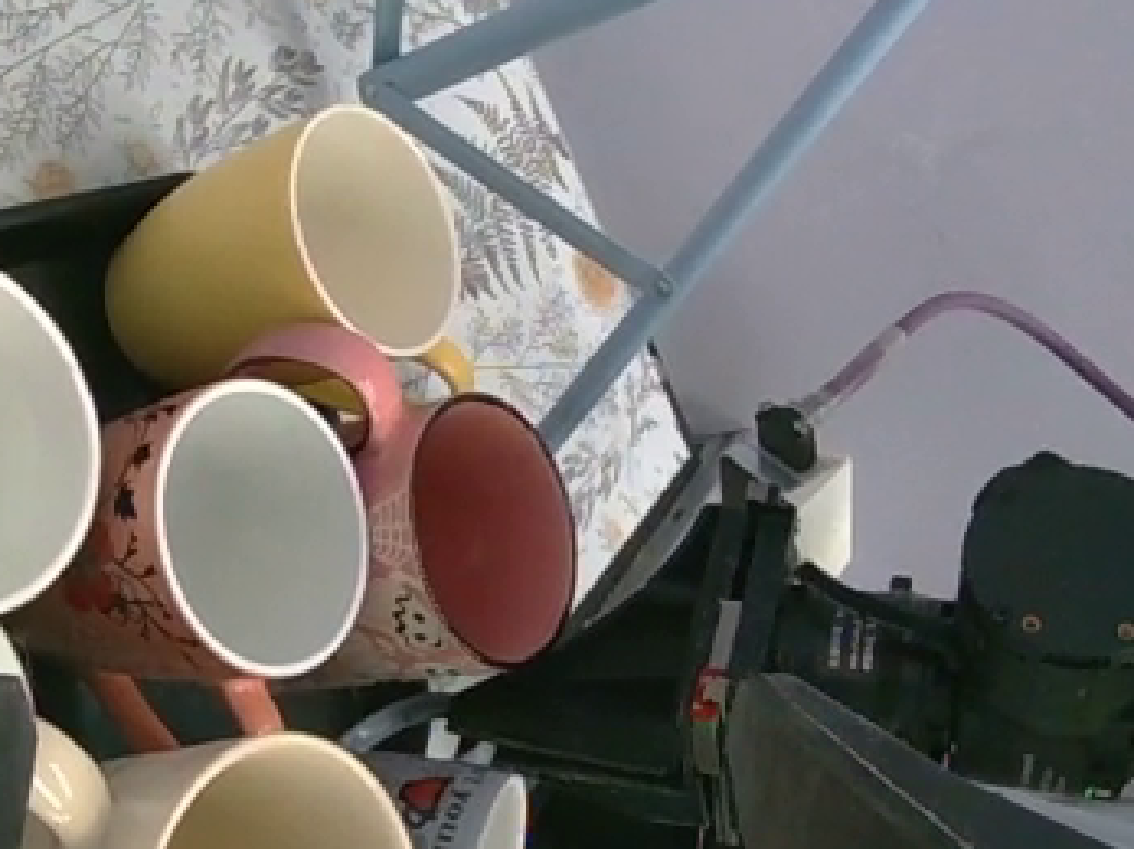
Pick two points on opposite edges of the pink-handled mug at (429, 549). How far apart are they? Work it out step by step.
Actual span: about 9.7 cm
Endpoints: (381, 354), (459, 671)
Span in pixels = sqrt((459 - 381)^2 + (671 - 354)^2) = 326 px
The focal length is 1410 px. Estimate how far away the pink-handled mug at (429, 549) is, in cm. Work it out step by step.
Depth = focal length * actual span / span in pixels = 1410 * 9.7 / 326 = 42.0 cm
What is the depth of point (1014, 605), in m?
0.374
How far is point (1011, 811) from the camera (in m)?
0.103
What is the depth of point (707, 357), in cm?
85.9
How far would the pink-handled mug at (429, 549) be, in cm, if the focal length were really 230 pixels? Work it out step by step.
Depth = focal length * actual span / span in pixels = 230 * 9.7 / 326 = 6.8 cm
